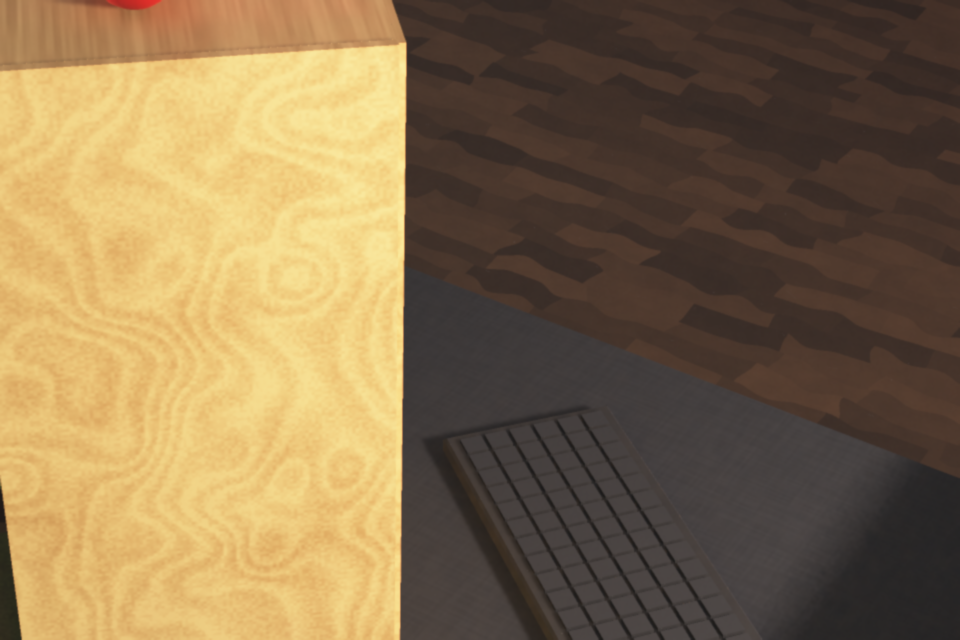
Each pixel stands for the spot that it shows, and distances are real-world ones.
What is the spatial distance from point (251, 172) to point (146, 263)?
71mm

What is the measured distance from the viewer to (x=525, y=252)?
346.6 cm

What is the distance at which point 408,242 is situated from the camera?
3480 mm

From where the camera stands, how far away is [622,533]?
1459mm

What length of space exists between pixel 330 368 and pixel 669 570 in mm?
421

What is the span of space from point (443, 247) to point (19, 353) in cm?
243.3

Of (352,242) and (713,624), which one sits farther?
(713,624)

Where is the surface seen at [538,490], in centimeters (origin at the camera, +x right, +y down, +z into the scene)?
(4.1, 12.0, 149.1)

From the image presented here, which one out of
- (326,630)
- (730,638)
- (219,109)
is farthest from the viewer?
(730,638)

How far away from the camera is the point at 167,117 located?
986 mm

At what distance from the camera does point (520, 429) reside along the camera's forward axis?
154.7 cm

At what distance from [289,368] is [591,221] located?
97.91 inches

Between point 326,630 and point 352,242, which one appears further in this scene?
point 326,630

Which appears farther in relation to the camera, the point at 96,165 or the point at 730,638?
the point at 730,638

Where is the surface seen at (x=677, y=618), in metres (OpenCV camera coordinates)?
(0.130, 0.196, 1.390)

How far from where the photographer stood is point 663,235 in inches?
138.57

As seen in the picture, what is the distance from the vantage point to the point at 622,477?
1.506 m

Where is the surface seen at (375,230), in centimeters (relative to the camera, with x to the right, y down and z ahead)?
(-5.2, -4.4, 104.6)

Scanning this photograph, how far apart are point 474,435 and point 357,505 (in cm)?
40.2

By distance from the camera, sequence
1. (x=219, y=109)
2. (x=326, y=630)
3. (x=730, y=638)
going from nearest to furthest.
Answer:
(x=219, y=109) → (x=326, y=630) → (x=730, y=638)

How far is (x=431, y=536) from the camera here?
1.474m

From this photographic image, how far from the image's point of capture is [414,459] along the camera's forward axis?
5.058 ft

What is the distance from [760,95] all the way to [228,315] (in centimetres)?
295.7
